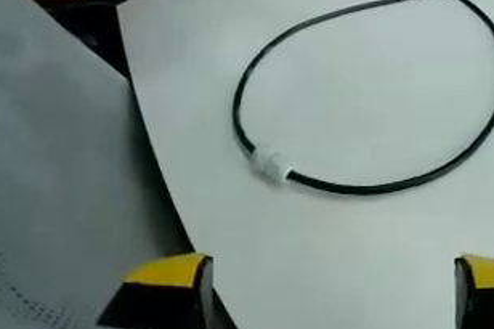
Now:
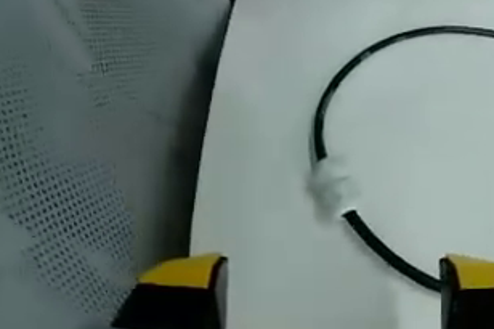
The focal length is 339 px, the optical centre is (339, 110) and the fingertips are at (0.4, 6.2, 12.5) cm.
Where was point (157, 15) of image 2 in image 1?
[83, 110]
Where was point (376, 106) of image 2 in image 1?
[275, 100]
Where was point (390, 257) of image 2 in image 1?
[332, 186]
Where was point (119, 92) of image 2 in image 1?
[84, 187]
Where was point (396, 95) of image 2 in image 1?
[285, 87]
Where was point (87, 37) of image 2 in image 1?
[41, 151]
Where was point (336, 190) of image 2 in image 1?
[273, 164]
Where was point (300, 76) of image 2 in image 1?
[210, 106]
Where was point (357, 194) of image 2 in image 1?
[288, 159]
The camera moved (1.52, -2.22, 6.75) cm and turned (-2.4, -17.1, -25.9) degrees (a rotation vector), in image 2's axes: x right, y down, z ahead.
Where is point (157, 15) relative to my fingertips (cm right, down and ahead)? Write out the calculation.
Match in image 1: (83, 110)
Lens distortion: too large to triangulate
Depth by eye ≈ 23.5 cm
Right of the camera ≈ -14.5 cm
Down from the camera ≈ -7.6 cm
Offset = (right, down, depth) - fingertips = (-14.5, -7.6, 23.5) - (0.4, 6.2, 12.5) = (-14.9, -13.8, 11.0) cm
Between the fingers? no
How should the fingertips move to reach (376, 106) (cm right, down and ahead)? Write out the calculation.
Match in image 1: (275, 100)
Lens distortion: small
With the camera's turn undone = (275, 100) rotated by (2.4, 17.1, 25.9) degrees = (388, 82)
Parallax in y = 82 - 106 = -24 px
Pixels from centre = 82 - 110 = -28 px
Depth = (focal length × move down - pixels from centre × move ahead) / parallax = (339 × (-2.22) - (-28) × 6.75) / (-24) = (-752.58 - (-189)) / (-24) = -563.58 / (-24) = 23.5 cm
Right of the camera = (x - centre x) × depth / focal length = (376 - 339) × 23.5 / 339 = 2.6 cm
Down from the camera = (y - centre y) × depth / focal length = (106 - 110) × 23.5 / 339 = -0.3 cm
Offset = (right, down, depth) - fingertips = (2.6, -0.3, 23.5) - (0.4, 6.2, 12.5) = (2.2, -6.5, 11.0) cm
Between the fingers? no
